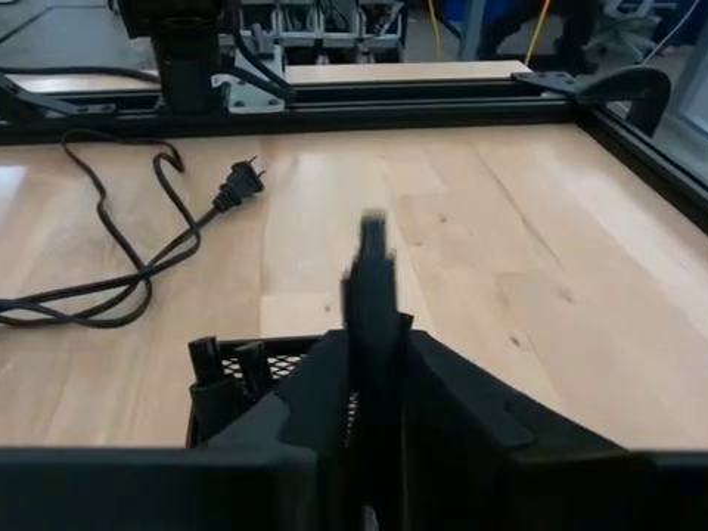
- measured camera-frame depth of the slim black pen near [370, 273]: 10.6 centimeters
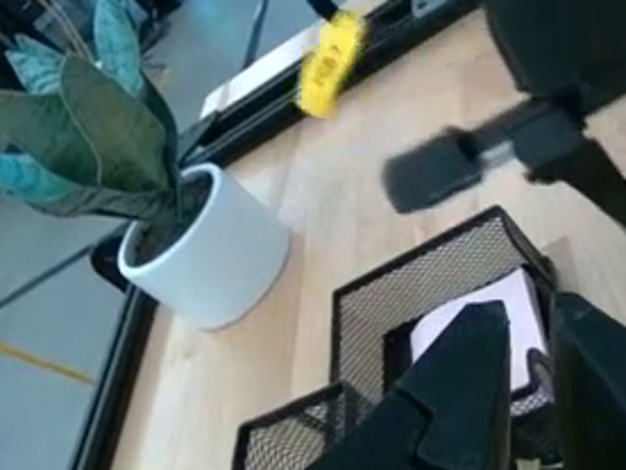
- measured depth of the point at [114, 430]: 55.9 centimeters
